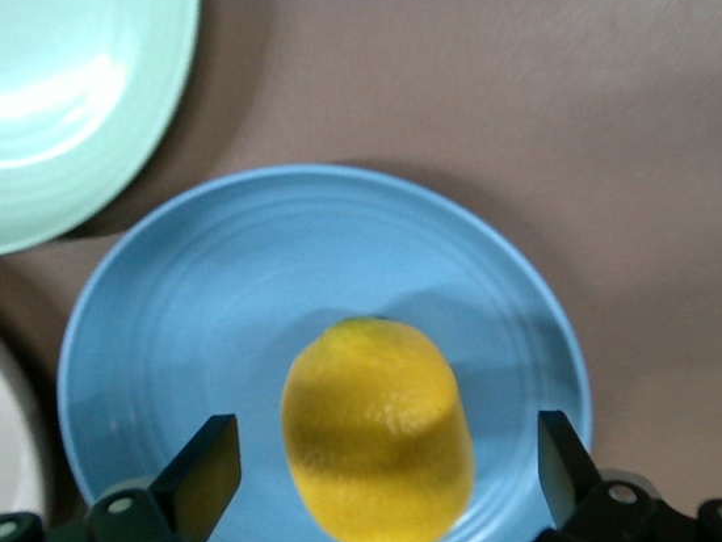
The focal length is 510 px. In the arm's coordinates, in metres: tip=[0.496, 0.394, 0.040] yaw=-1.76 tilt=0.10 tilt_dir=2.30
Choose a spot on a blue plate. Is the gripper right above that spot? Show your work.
Blue plate: at (198, 326)
Where the gripper would land: (389, 419)
Offset right in the picture ≈ -0.077 m
Offset up in the picture ≈ 0.019 m
Picture right, in the arm's axes = (cos(yaw), sin(yaw)) = (cos(-1.76), sin(-1.76)) = (-0.188, -0.982)
Picture up, in the arm's axes = (-sin(yaw), cos(yaw)) = (0.982, -0.188)
Move = offset right * picture right + offset up * picture up = -0.077 * (-0.188, -0.982) + 0.019 * (0.982, -0.188) = (0.033, 0.072) m
Goal = tip + move = (0.496, 0.394) + (0.033, 0.072) = (0.529, 0.466) m
Length of the move = sqrt(0.033^2 + 0.072^2) = 0.079 m
Lined up (within 0.02 m)? 0.079 >= 0.02, so no
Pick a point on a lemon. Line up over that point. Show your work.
Lemon: at (378, 433)
Where the gripper would land: (389, 419)
Offset right in the picture ≈ -0.001 m
Offset up in the picture ≈ 0.008 m, after correcting for the viewing angle (in raw pixels, the point is below the landing spot)
Picture right, in the arm's axes = (cos(yaw), sin(yaw)) = (cos(-1.76), sin(-1.76)) = (-0.188, -0.982)
Picture up, in the arm's axes = (-sin(yaw), cos(yaw)) = (0.982, -0.188)
Move = offset right * picture right + offset up * picture up = -0.001 * (-0.188, -0.982) + 0.008 * (0.982, -0.188) = (0.008, -0.001) m
Goal = tip + move = (0.496, 0.394) + (0.008, -0.001) = (0.504, 0.393) m
Length of the move = sqrt(0.008^2 + (-0.001)^2) = 0.008 m
Lined up already (within 0.02 m)? 0.008 < 0.02, so yes
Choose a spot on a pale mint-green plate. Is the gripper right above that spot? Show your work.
Pale mint-green plate: at (79, 61)
Where the gripper would land: (389, 419)
Offset right in the picture ≈ -0.110 m
Offset up in the picture ≈ 0.117 m
Picture right, in the arm's axes = (cos(yaw), sin(yaw)) = (cos(-1.76), sin(-1.76)) = (-0.188, -0.982)
Picture up, in the arm's axes = (-sin(yaw), cos(yaw)) = (0.982, -0.188)
Move = offset right * picture right + offset up * picture up = -0.110 * (-0.188, -0.982) + 0.117 * (0.982, -0.188) = (0.136, 0.086) m
Goal = tip + move = (0.496, 0.394) + (0.136, 0.086) = (0.632, 0.480) m
Length of the move = sqrt(0.136^2 + 0.086^2) = 0.161 m
Lined up (within 0.02 m)? 0.161 >= 0.02, so no
